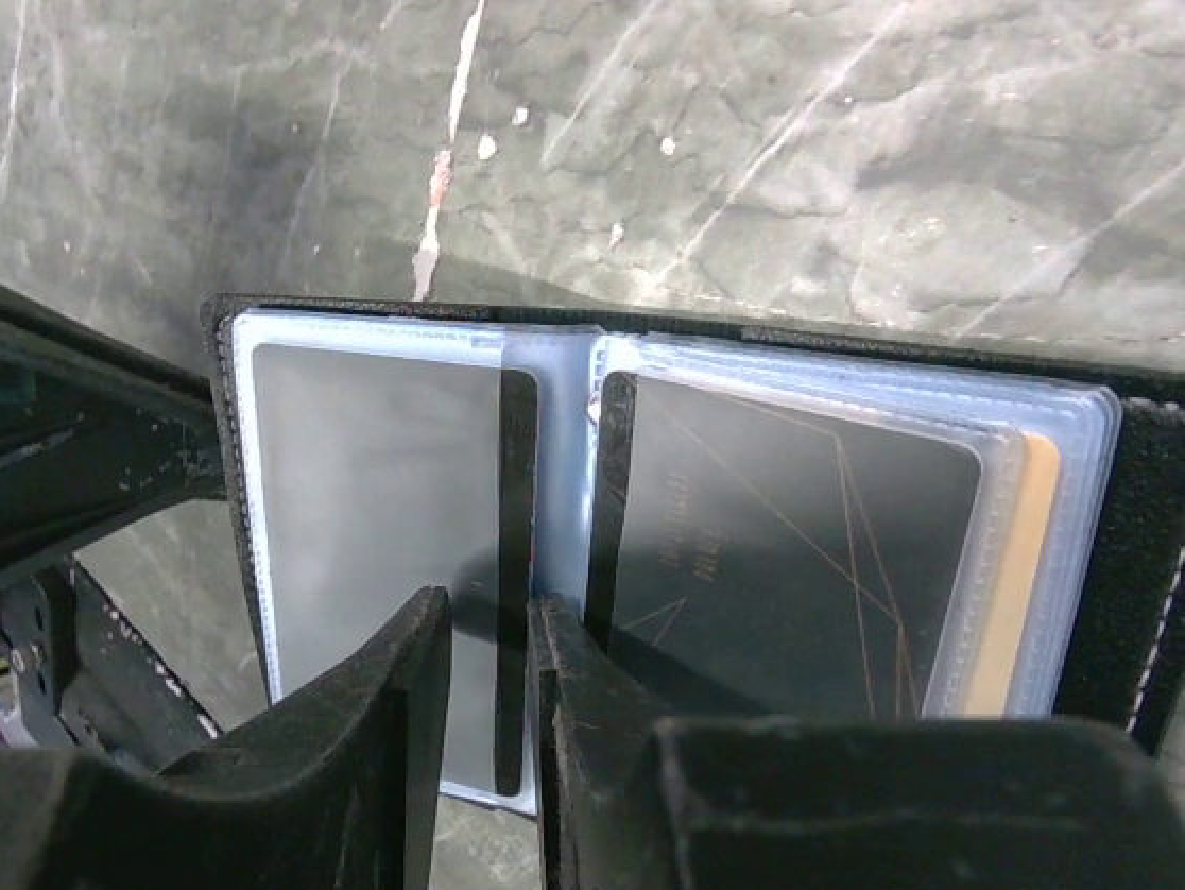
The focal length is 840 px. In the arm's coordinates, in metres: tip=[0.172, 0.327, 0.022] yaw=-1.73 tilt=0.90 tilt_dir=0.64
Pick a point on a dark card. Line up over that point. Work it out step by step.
Dark card: pixel (776, 546)
Spot straight below the gripper: (504, 598)
Gap right in the image: about 0.048 m
Gap up in the image: about 0.021 m
Image right, in the arm's axes = (cos(yaw), sin(yaw)) = (cos(-1.73), sin(-1.73)) = (-0.159, -0.987)
Image up, in the arm's axes = (-sin(yaw), cos(yaw)) = (0.987, -0.159)
Move = gap right * image right + gap up * image up = 0.048 * (-0.159, -0.987) + 0.021 * (0.987, -0.159) = (0.013, -0.051) m
New position = tip + move = (0.172, 0.327) + (0.013, -0.051) = (0.185, 0.276) m
Length of the move = sqrt(0.013^2 + (-0.051)^2) = 0.053 m
Lined up before the move (within 0.02 m)? 0.053 >= 0.02, so no
